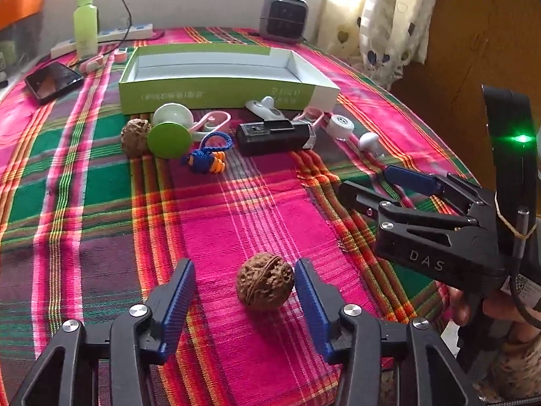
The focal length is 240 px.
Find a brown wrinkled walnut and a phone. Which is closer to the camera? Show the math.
Brown wrinkled walnut: at (265, 281), depth ≈ 11.3 cm
Phone: at (59, 79), depth ≈ 24.4 cm
Depths: 11.3 < 24.4
Closer to the camera: brown wrinkled walnut
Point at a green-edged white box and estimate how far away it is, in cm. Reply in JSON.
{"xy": [146, 84], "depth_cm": 19.1}
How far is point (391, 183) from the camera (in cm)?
21.3
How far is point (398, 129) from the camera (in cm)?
30.4
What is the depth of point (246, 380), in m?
0.096
